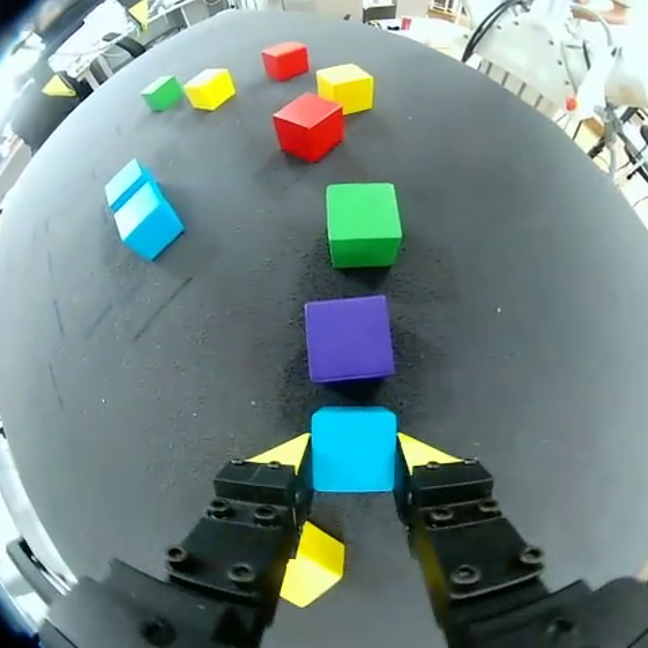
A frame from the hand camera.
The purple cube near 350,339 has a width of 3 centimeters.
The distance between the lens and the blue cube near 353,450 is 10 centimeters.
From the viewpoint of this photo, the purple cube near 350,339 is 10 centimeters away.
